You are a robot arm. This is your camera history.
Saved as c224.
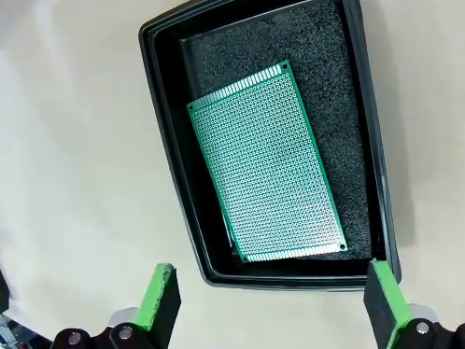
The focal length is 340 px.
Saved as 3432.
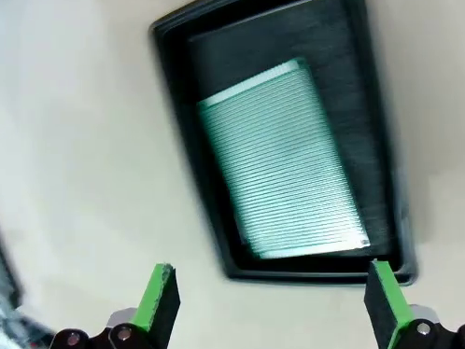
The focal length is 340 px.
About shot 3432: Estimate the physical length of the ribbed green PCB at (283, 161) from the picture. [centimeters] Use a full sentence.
End to end, the ribbed green PCB at (283, 161) spans about 12.1 centimeters.
